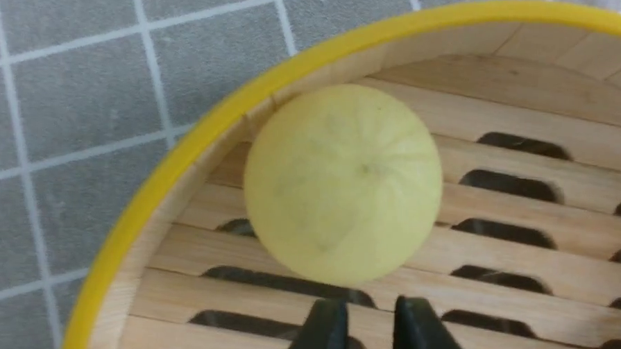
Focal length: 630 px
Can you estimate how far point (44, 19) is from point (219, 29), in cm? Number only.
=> 6.2
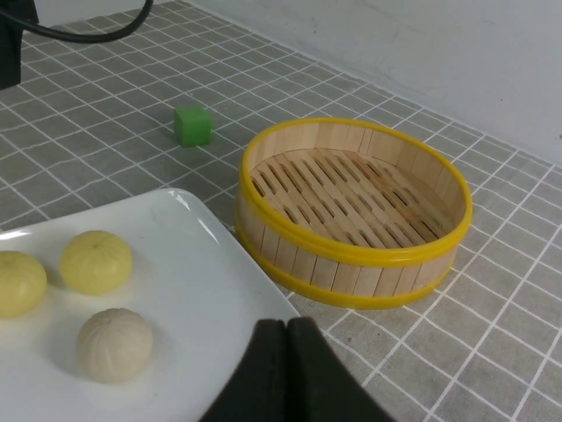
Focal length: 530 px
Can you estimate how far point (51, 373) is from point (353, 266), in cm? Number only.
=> 24.3
